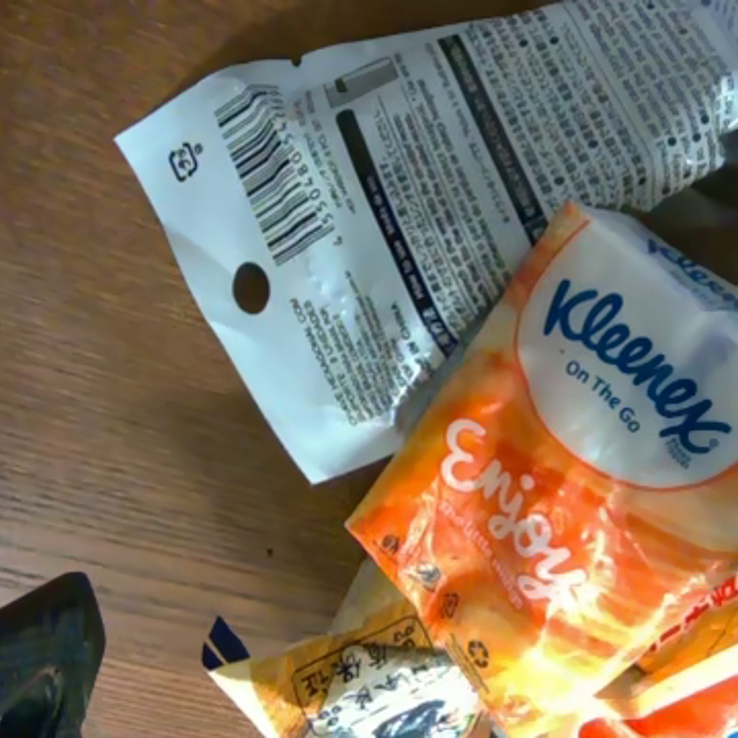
[request] Going left to right through the image, is the orange Kleenex pack @ (x=636, y=472) the first of the orange Kleenex pack @ (x=636, y=472) and the white packet @ (x=390, y=185) you would count?
[reply] No.
[request] Which way does the white packet @ (x=390, y=185) slide in the picture if it's pulled toward the orange Kleenex pack @ (x=636, y=472), right or left?
[reply] Right.
[request] With y pointing up, when moving the mouse from the white packet @ (x=390, y=185) to the orange Kleenex pack @ (x=636, y=472), is the vertical offset positive or negative?
[reply] Negative.
